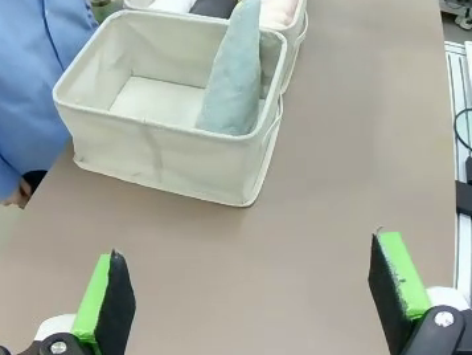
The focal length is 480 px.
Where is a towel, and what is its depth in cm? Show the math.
Position in the image: (232, 96)
Opposite edges: (215, 58), (259, 70)
Span in pixels = √((259 − 215)² + (70 − 58)²) = 46 px
True span ≈ 6.3 cm
Distance = focal length × true span / span in pixels = 480 × 6.3 / 46 = 65.7 cm
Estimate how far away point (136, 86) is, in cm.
80.9
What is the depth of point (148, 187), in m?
0.671
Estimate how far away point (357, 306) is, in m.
0.532
